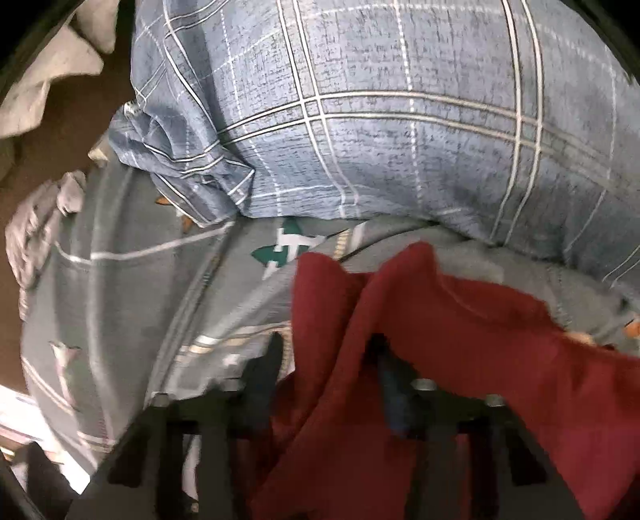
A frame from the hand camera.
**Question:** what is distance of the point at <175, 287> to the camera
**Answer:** It's roughly 0.229 metres from the lens.

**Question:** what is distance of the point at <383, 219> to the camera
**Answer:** It's roughly 0.200 metres from the lens.

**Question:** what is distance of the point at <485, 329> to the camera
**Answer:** It's roughly 0.124 metres from the lens.

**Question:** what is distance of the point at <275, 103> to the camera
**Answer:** It's roughly 0.164 metres from the lens.

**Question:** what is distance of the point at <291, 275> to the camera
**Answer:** It's roughly 0.200 metres from the lens.

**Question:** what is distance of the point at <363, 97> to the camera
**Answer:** It's roughly 0.132 metres from the lens.

